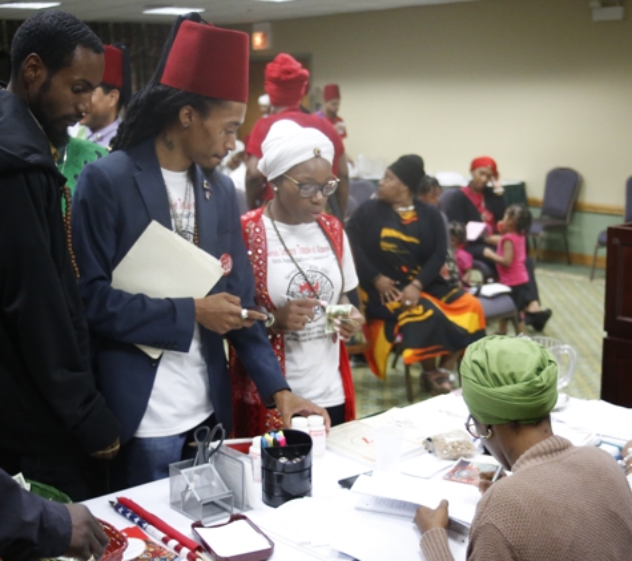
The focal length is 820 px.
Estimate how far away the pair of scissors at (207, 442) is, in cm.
185.5
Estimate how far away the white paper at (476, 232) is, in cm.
646.1
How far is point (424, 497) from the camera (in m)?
1.826
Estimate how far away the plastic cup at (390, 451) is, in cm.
199.8
